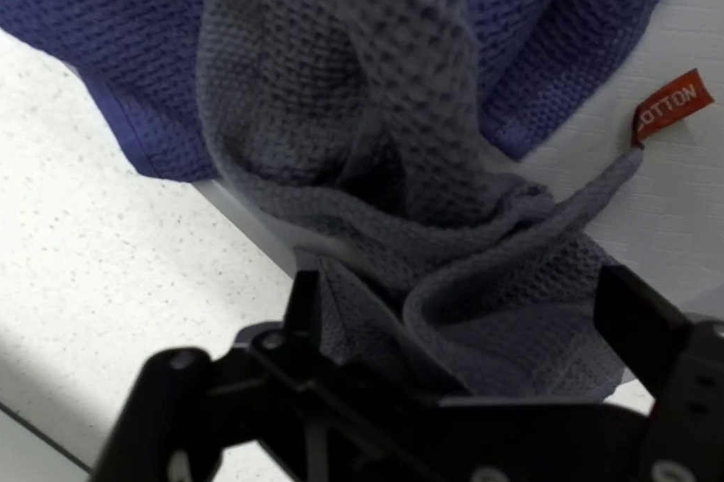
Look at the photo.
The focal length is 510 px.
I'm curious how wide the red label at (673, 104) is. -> 13 mm.
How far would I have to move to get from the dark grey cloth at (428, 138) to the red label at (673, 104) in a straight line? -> 109 mm.
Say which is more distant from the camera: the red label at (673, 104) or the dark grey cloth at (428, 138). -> The red label.
